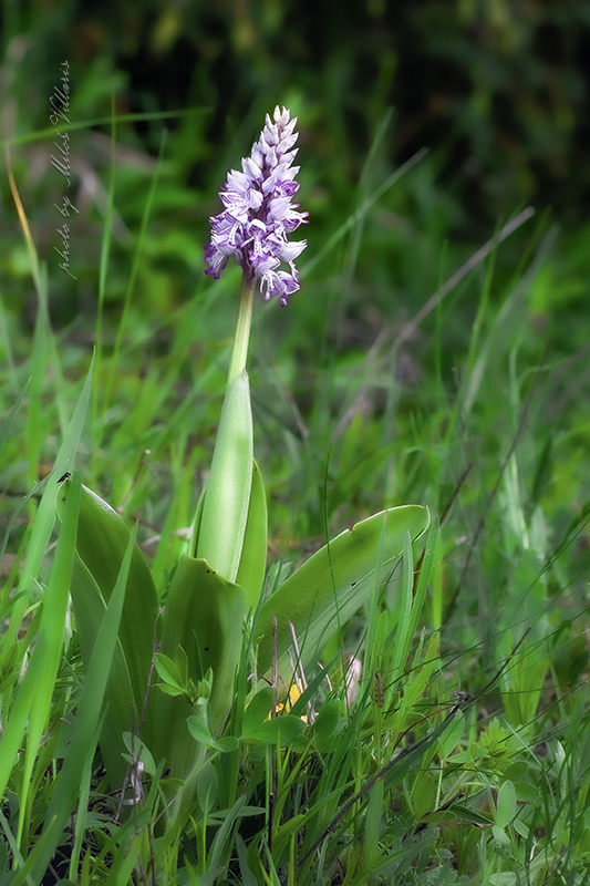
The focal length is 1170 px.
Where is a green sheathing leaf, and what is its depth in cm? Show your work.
Location: (334, 585)
Edge pixels: (259, 658), (418, 505)
Span in pixels = sqrt((418 - 259)^2 + (658 - 505)^2) = 221 px
Physical span ≈ 8.1 cm
Distance from the camera = focal length * physical span / span in pixels = 1170 * 8.1 / 221 = 42.9 cm
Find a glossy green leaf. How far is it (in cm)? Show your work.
Location: (97, 594)
Edge pixels: (84, 487), (148, 744)
Span in pixels = sqrt((148 - 84)^2 + (744 - 487)^2) = 265 px
Physical span ≈ 9.5 cm
Distance from the camera = focal length * physical span / span in pixels = 1170 * 9.5 / 265 = 41.9 cm
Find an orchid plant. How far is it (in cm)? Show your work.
Location: (224, 539)
Edge pixels: (168, 822), (296, 119)
Span in pixels = sqrt((296 - 168)^2 + (822 - 119)^2) = 715 px
Physical span ≈ 25.7 cm
Distance from the camera = focal length * physical span / span in pixels = 1170 * 25.7 / 715 = 42.1 cm
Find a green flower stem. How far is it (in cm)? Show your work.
Location: (242, 328)
Edge pixels: (228, 387), (249, 275)
Span in pixels = sqrt((249 - 228)^2 + (387 - 275)^2) = 114 px
Physical span ≈ 4.1 cm
Distance from the camera = focal length * physical span / span in pixels = 1170 * 4.1 / 114 = 42.1 cm
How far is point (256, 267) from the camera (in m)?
0.42
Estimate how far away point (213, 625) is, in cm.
40.0
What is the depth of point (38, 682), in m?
0.37
